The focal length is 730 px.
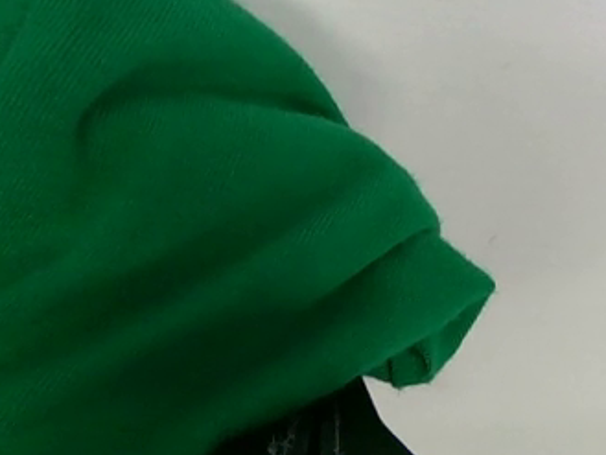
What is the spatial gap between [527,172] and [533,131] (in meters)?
0.011

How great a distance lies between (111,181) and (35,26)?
2.6 centimetres

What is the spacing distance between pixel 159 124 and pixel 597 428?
192mm

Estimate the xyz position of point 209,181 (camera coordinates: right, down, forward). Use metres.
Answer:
(-0.015, -0.008, 0.124)

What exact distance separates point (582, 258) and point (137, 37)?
13.5 cm

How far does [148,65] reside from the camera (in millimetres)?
120

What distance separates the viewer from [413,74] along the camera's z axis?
15.2 centimetres

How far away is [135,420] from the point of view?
0.124 m

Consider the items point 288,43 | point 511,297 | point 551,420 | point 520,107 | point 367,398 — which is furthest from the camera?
point 551,420

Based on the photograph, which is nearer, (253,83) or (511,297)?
(253,83)

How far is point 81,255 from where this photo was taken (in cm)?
12.2

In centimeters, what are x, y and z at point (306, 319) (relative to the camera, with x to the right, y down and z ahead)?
(0.1, 1.6, 12.8)

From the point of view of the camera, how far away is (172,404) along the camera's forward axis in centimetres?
12.5

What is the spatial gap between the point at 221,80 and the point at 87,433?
0.064 m

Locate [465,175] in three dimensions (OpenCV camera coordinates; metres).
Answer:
(0.038, -0.012, 0.168)

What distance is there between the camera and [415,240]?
137mm

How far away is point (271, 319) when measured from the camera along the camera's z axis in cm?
12.7

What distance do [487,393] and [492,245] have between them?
5.2 cm

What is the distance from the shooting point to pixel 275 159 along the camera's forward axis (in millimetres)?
126

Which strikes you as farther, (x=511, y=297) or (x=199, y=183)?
(x=511, y=297)

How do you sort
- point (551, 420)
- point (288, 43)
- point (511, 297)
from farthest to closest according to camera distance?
point (551, 420) → point (511, 297) → point (288, 43)

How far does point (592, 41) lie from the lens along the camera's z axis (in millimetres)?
163

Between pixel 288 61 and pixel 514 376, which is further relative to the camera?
pixel 514 376
